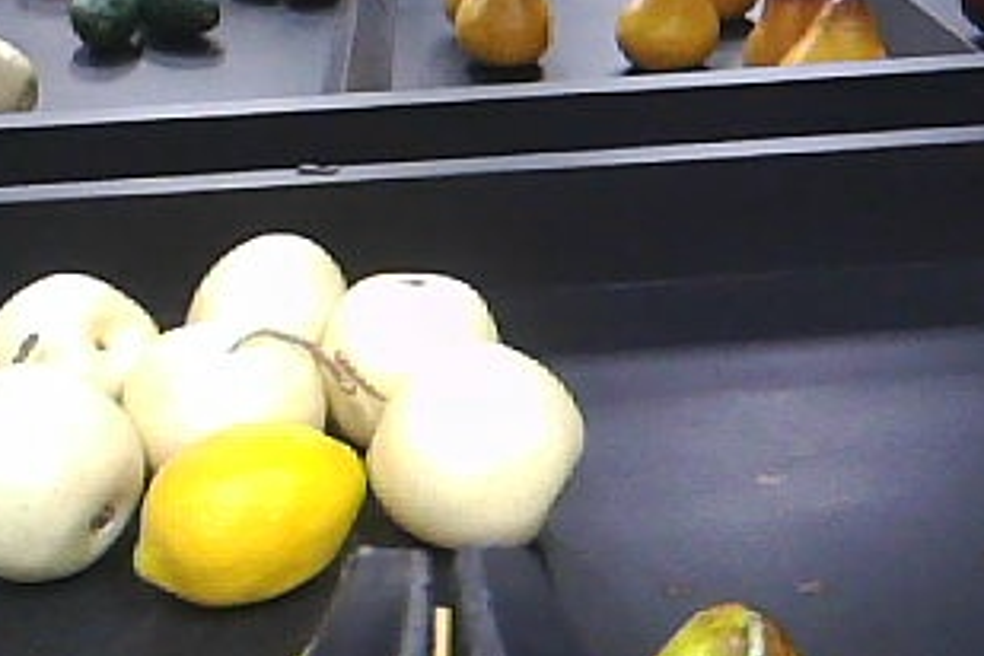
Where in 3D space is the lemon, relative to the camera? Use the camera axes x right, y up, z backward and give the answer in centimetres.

(-6.5, -8.7, -57.7)

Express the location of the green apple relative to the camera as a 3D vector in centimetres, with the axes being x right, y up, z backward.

(-14.8, -7.1, -58.9)

